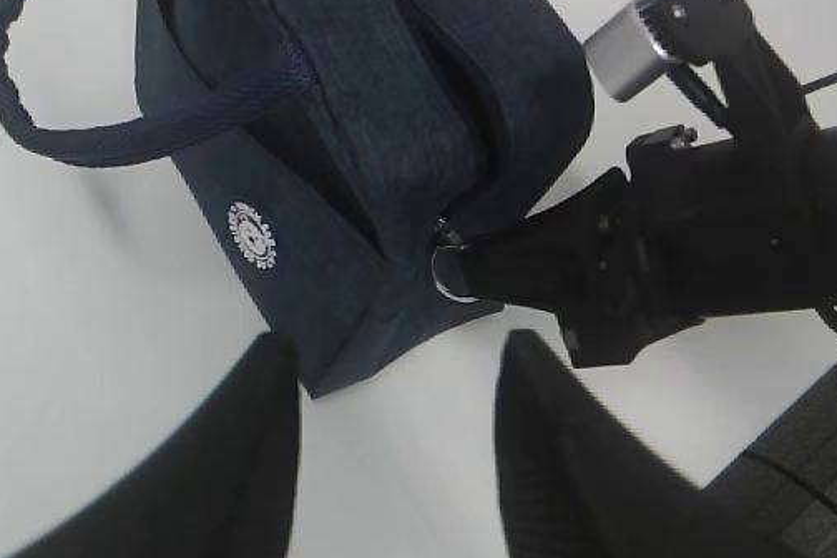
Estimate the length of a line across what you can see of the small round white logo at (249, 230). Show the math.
True size ≈ 3.1 cm
Opposite edges: (235, 202), (269, 268)
Size in the image = √((269 − 235)² + (268 − 202)²) = 74 px
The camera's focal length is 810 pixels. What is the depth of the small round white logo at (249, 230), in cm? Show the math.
Distance from the camera = focal length × true size / size in the image = 810 × 3.1 / 74 = 33.9 cm
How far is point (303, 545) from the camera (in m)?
0.37
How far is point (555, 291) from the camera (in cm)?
26.5
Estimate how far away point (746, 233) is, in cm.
23.9
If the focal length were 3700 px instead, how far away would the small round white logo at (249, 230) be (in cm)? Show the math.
Distance from the camera = focal length × true size / size in the image = 3700 × 3.1 / 74 = 155.0 cm
